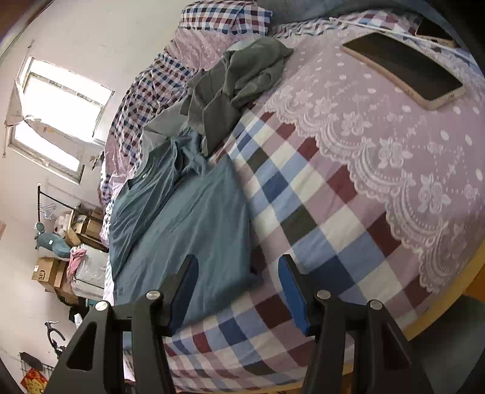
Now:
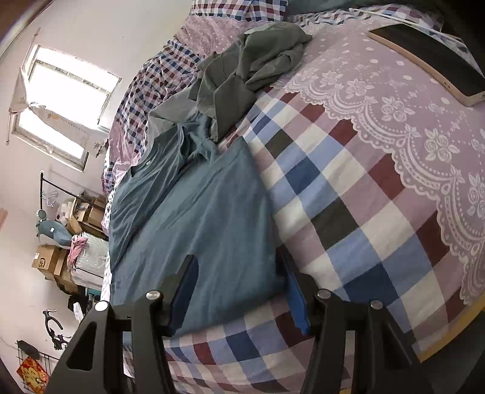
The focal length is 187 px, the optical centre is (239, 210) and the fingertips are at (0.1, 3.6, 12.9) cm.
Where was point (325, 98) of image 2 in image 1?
[296, 117]
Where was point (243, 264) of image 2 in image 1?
[229, 261]
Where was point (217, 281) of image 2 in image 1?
[209, 275]
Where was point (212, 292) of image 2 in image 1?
[205, 287]
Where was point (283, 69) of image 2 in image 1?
[264, 87]
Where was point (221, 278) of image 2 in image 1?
[212, 273]
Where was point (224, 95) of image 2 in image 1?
[212, 112]
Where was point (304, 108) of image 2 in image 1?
[279, 126]
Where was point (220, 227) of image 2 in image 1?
[211, 232]
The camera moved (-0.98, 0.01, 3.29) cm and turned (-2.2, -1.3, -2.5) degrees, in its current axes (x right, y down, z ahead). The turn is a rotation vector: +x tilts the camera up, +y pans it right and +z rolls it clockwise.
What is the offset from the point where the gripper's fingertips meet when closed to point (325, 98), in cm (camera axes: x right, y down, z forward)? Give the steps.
Match in image 1: (296, 117)
Lens distortion: too large to triangulate
Depth: about 13.5 cm
Right of the camera: about 7.8 cm
Down from the camera: about -10.2 cm
Offset = (right, down, depth) - fingertips = (7.8, -10.2, 13.5) - (0.1, 3.6, 12.9) = (7.7, -13.8, 0.6) cm
Would closing now pinch that exact spot? no
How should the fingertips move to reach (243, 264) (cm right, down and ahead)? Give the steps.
Match in image 1: (229, 261)
Lens distortion: small
With the camera's turn undone = (229, 261) rotated by (2.2, 1.3, 2.5) degrees = (231, 253)
Disparity in x = 231 - 243 = -12 px
Pixels from centre = 231 - 239 = -8 px
Depth = (focal length * move right - pixels from centre * move ahead) / disparity = (187 * (-0.98) - (-8) * 3.29) / (-12) = (-183.26 - (-26.32)) / (-12) = -156.94 / (-12) = 13.1 cm
Right of the camera = (x - centre x) * depth / focal length = (243 - 239) * 13.1 / 187 = 0.3 cm
Down from the camera = (y - centre y) * depth / focal length = (264 - 210) * 13.1 / 187 = 3.8 cm
Offset = (right, down, depth) - fingertips = (0.3, 3.8, 13.1) - (0.1, 3.6, 12.9) = (0.2, 0.2, 0.2) cm
Would closing now pinch that exact spot? yes
